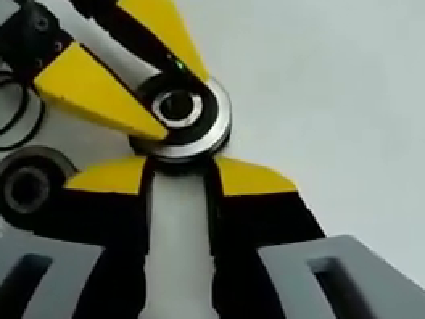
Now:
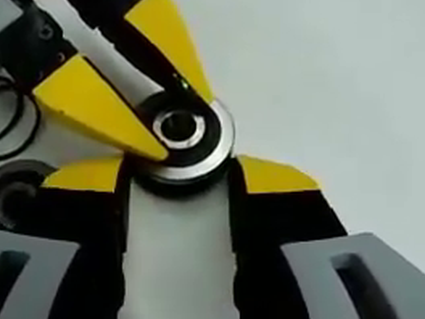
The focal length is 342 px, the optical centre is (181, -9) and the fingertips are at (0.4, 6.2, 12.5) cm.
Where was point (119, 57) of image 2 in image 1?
[115, 43]
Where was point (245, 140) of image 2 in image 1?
[240, 119]
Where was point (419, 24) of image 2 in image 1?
out of view
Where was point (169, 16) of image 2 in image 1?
[160, 1]
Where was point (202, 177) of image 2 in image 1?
[201, 153]
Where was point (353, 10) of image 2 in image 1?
out of view
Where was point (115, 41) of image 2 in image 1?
[109, 28]
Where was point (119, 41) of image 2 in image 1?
[114, 28]
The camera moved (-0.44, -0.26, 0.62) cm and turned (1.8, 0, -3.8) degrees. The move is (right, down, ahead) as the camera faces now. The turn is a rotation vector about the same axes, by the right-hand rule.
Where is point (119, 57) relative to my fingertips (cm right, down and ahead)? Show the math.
In image 1: (115, 43)
Lens distortion: small
Without the rotation = (115, 43) rotated by (-1.8, 0, 3.8) degrees = (111, 50)
Parallax in x = 111 - 119 = -8 px, too small to triangulate
Depth: about 17.6 cm
Right of the camera: about -3.3 cm
Down from the camera: about 3.5 cm
Offset = (right, down, depth) - fingertips = (-3.3, 3.5, 17.6) - (0.4, 6.2, 12.5) = (-3.7, -2.7, 5.1) cm
Is that point where the fingertips would close? no
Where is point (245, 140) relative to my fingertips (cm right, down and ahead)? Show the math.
In image 1: (240, 119)
Lens distortion: too large to triangulate
Depth: about 13.4 cm
Right of the camera: about 2.7 cm
Down from the camera: about 6.4 cm
Offset = (right, down, depth) - fingertips = (2.7, 6.4, 13.4) - (0.4, 6.2, 12.5) = (2.3, 0.2, 0.9) cm
Is that point where the fingertips would close? maybe
